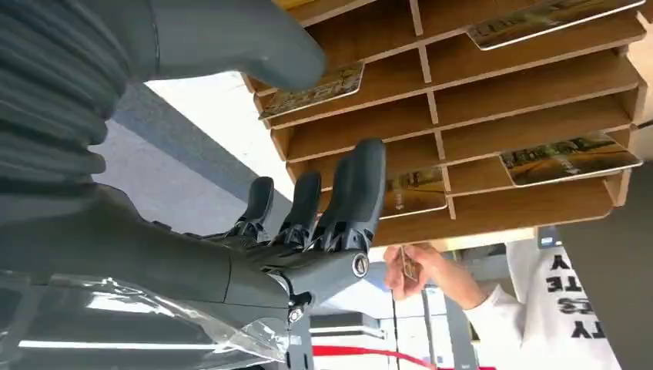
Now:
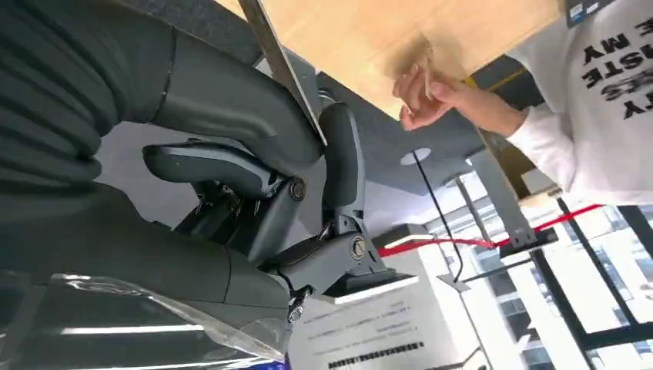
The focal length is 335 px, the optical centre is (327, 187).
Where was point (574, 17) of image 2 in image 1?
[544, 243]
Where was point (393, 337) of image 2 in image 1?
out of view
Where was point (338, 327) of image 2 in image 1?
out of view
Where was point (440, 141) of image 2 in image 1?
hidden
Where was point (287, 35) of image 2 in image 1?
[286, 185]
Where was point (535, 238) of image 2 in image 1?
out of view
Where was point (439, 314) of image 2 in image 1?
out of view
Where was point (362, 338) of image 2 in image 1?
out of view
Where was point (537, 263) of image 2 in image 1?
out of view
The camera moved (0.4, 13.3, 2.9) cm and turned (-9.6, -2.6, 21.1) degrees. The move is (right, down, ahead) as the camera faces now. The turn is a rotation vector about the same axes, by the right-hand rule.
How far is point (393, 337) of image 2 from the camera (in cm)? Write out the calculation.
In image 1: out of view, so can't triangulate
Depth ≈ 479.1 cm
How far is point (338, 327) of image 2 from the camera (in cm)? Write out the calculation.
In image 1: out of view, so can't triangulate
Depth ≈ 511.7 cm
